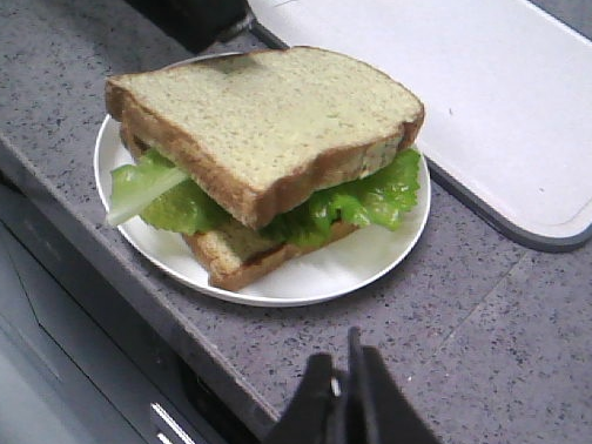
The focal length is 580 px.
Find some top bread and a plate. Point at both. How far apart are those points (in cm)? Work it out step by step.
Top bread: pixel (269, 127), depth ≈ 26.9 cm
Plate: pixel (342, 268), depth ≈ 31.0 cm
Gap across the image ≈ 7.6 cm
Depth gap = 31.0 - 26.9 = 4.1 cm
Straight-line distance = √(gap across the image² + depth gap²) = √(7.6² + 4.1²) = 8.6 cm
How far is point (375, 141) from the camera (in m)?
0.275
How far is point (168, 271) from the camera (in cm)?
27.2
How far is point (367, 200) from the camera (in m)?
0.294
